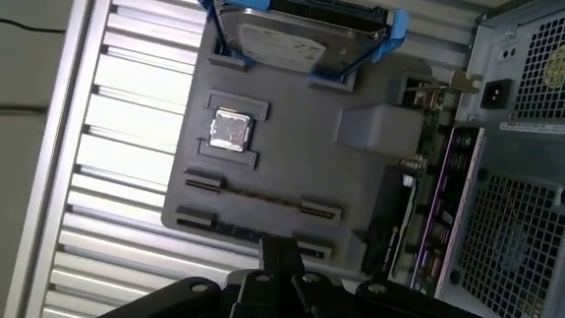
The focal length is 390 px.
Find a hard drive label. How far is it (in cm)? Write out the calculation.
Pixel: (275, 48)
Edge pixels: (241, 40), (318, 59)
Size in the image = √((318 - 241)² + (59 - 40)²) = 79 px
Real size ≈ 5.8 cm
Distance from the camera = focal length · real size / size in the image = 390 · 5.8 / 79 = 28.6 cm
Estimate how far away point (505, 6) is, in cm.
31.6
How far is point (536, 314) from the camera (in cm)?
21.5
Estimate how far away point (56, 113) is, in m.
0.367
